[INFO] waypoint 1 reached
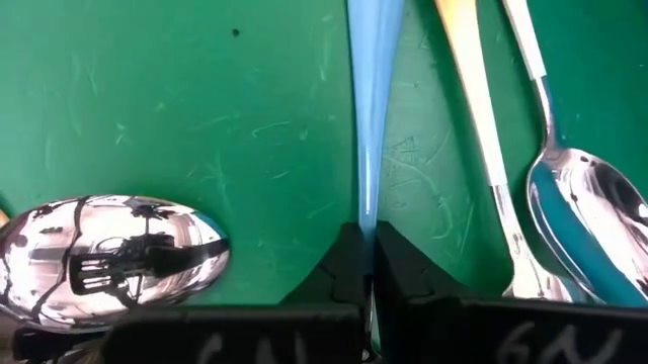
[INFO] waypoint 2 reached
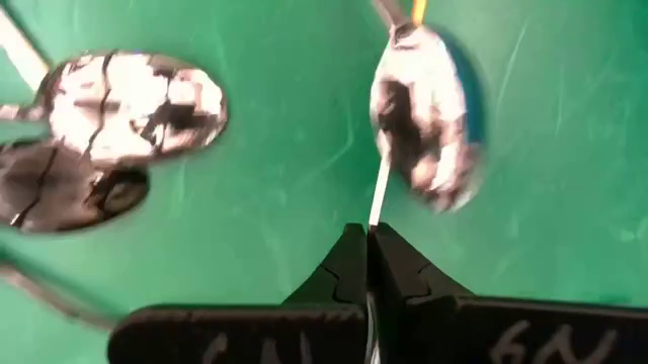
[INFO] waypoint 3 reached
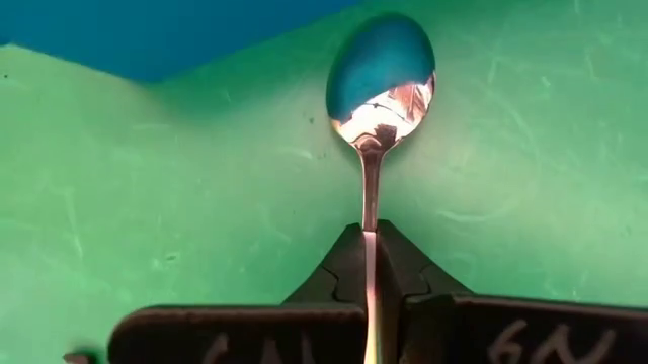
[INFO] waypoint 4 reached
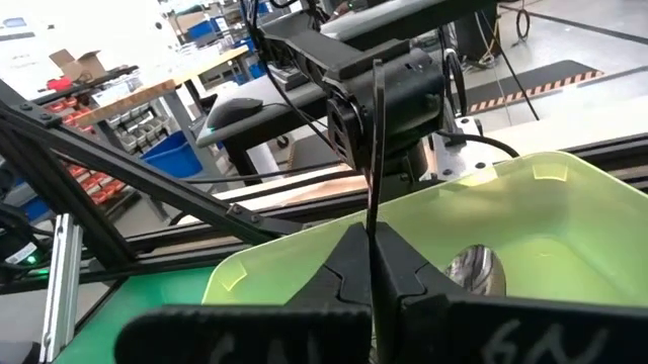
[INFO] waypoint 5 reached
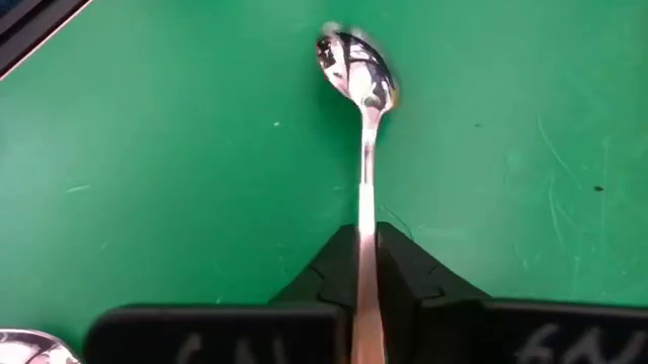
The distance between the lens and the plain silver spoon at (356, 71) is 108 mm.
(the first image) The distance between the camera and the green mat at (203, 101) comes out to 103 mm.
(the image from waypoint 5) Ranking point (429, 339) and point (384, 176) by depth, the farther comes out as point (384, 176).
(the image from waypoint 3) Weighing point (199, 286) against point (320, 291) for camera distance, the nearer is point (320, 291).
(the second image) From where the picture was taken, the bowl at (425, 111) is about 104 mm away.
